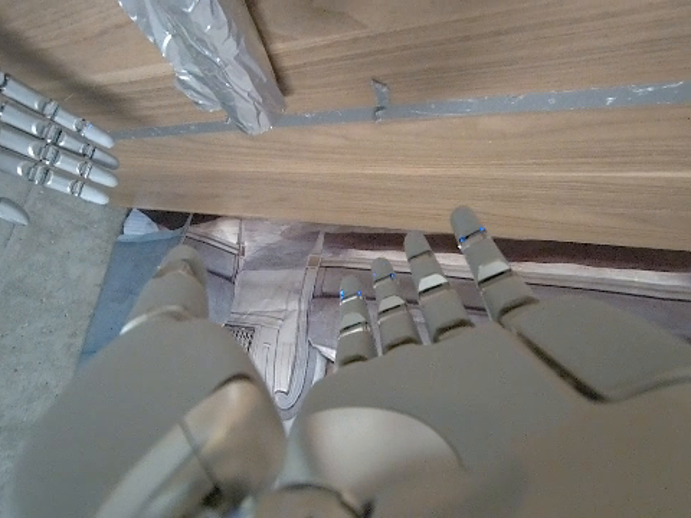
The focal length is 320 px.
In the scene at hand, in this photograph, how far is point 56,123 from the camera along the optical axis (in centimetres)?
31.0

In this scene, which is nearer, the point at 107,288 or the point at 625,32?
the point at 625,32

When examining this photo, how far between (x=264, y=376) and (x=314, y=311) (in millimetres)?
142

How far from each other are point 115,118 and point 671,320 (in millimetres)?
726

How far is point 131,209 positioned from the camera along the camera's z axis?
836mm

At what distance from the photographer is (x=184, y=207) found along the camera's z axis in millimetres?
698

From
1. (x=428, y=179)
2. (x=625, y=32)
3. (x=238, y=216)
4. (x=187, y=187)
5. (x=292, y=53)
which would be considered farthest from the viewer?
(x=238, y=216)

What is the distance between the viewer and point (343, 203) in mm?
502

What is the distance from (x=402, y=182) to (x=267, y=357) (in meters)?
0.364

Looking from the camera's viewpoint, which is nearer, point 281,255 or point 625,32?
point 625,32

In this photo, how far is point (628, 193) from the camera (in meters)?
0.330

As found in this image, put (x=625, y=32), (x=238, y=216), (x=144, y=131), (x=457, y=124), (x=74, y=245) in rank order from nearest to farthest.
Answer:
(x=625, y=32), (x=457, y=124), (x=144, y=131), (x=238, y=216), (x=74, y=245)

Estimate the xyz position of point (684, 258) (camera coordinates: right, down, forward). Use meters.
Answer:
(0.424, 0.000, 0.404)

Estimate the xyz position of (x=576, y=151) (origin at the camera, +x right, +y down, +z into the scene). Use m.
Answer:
(0.208, -0.088, 0.293)

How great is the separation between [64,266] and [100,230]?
0.355ft

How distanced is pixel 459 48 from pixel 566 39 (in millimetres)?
64

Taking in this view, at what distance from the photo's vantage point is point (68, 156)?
314 millimetres

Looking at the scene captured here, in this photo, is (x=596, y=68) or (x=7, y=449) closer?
(x=596, y=68)

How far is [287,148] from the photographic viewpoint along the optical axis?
0.394 metres

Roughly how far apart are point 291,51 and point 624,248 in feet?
1.541

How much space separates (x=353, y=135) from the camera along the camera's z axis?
34.5 centimetres

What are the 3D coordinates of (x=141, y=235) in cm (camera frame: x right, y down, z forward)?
(-50.6, -5.3, 79.4)

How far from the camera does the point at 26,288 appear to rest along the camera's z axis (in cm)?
68.2
